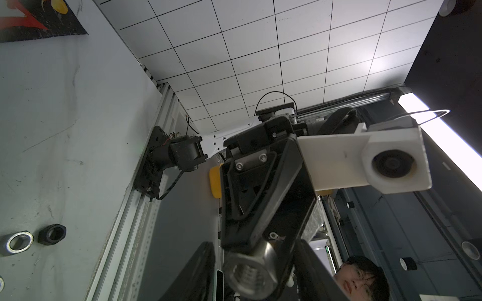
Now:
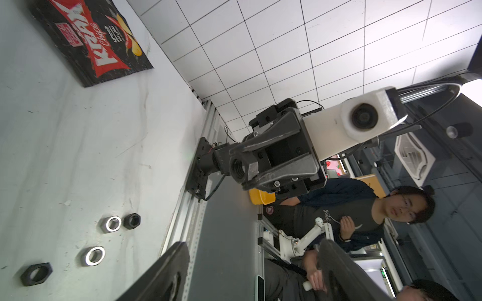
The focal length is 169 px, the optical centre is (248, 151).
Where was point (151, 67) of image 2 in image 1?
[83, 32]
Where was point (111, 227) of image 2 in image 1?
[15, 247]
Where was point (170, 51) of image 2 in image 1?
[114, 16]
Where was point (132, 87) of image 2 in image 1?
[53, 56]
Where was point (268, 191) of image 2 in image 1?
moved
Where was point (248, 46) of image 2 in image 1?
[214, 27]
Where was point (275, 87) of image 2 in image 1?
[241, 77]
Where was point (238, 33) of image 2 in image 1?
[202, 10]
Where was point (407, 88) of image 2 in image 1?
[360, 94]
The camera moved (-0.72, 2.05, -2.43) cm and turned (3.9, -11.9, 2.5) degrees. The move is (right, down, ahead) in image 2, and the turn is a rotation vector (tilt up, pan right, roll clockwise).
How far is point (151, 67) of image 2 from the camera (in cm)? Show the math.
In image 1: (83, 32)
Lens distortion: small, but non-square pixels can throw off triangulation
Estimated depth ≈ 43.7 cm
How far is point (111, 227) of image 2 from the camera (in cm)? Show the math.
In image 1: (15, 247)
Lens distortion: small, but non-square pixels can throw off triangulation
Estimated depth ≈ 28.4 cm
